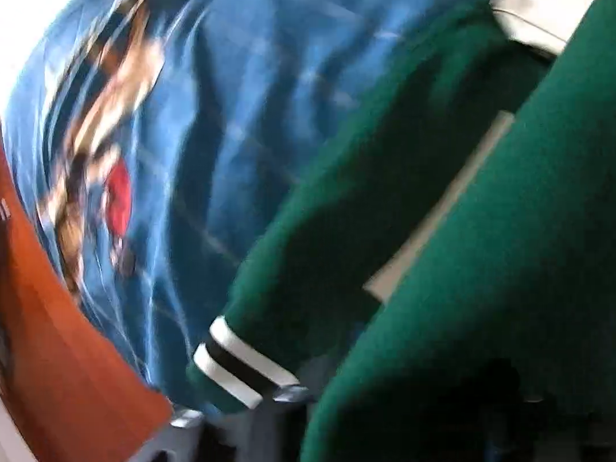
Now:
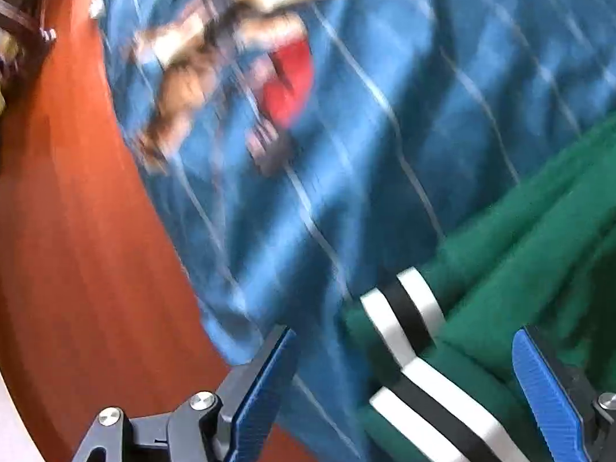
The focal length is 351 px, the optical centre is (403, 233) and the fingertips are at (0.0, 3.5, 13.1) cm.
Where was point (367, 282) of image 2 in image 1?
[202, 330]
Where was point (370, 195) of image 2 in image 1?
[173, 268]
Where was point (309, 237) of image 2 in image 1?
[159, 311]
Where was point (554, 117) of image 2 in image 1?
[326, 109]
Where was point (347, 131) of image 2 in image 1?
[157, 221]
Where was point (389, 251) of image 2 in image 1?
[211, 299]
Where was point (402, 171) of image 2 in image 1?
[197, 234]
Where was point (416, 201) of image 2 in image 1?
[211, 252]
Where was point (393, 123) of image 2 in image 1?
[177, 203]
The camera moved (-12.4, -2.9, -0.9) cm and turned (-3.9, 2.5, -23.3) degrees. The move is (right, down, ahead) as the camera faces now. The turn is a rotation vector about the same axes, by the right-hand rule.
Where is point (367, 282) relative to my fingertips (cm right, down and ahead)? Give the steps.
In image 1: (202, 330)
Lens distortion: too large to triangulate
Depth by eye ≈ 19.6 cm
Right of the camera = (x − centre x) × depth / focal length = (367 − 403) × 19.6 / 351 = -2.0 cm
Down from the camera = (y − centre y) × depth / focal length = (282 − 233) × 19.6 / 351 = 2.7 cm
Offset = (right, down, depth) − fingertips = (-2.0, 2.7, 19.6) − (0.0, 3.5, 13.1) = (-2.0, -0.8, 6.5) cm
Between the fingers? no
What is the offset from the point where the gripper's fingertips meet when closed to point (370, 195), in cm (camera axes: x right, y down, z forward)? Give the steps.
In image 1: (173, 268)
Lens distortion: too large to triangulate
Depth by eye ≈ 19.5 cm
Right of the camera = (x − centre x) × depth / focal length = (370 − 403) × 19.5 / 351 = -1.8 cm
Down from the camera = (y − centre y) × depth / focal length = (195 − 233) × 19.5 / 351 = -2.1 cm
Offset = (right, down, depth) − fingertips = (-1.8, -2.1, 19.5) − (0.0, 3.5, 13.1) = (-1.8, -5.6, 6.4) cm
Between the fingers? no
